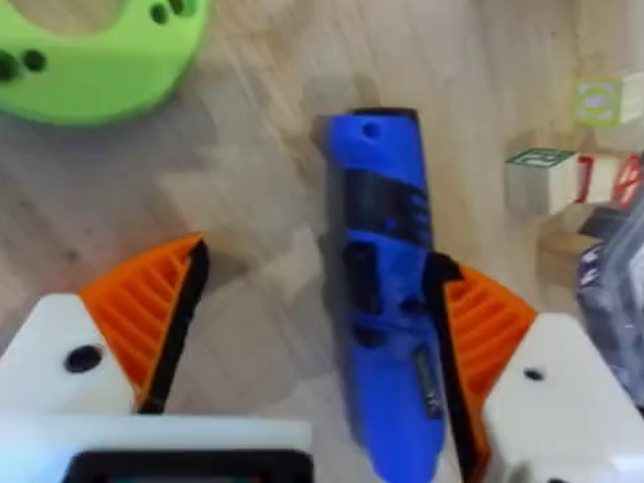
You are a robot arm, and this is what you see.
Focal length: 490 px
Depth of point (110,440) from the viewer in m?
Its depth is about 0.116 m.
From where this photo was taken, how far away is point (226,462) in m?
Its depth is about 0.107 m.
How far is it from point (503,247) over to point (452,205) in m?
About 0.062 m apart.
